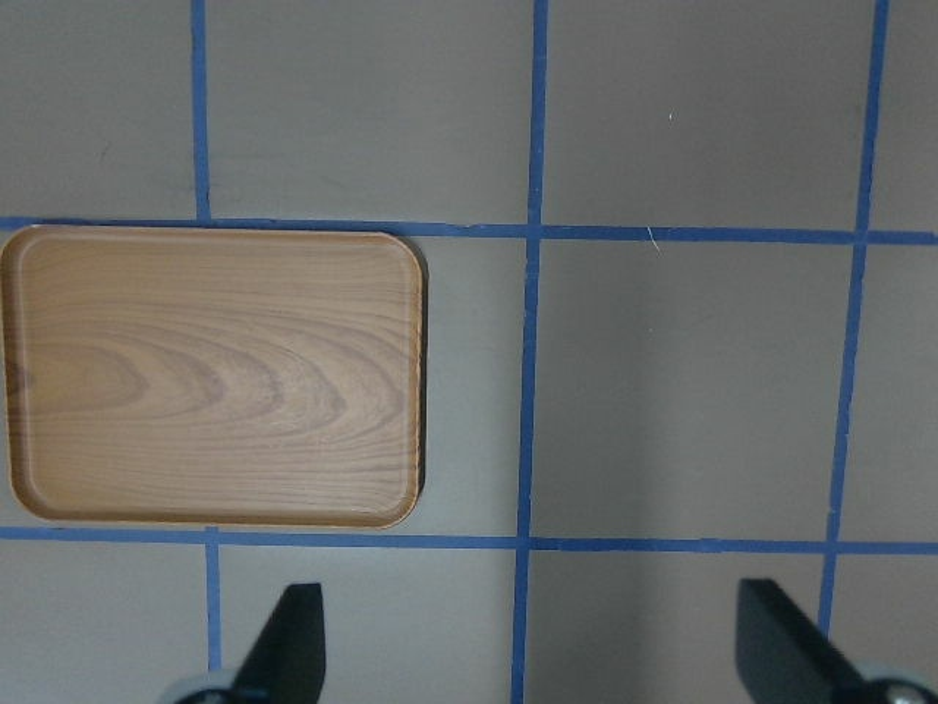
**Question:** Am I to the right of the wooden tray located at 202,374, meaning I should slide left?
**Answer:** Yes

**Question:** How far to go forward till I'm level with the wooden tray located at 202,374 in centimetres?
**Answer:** 35.5

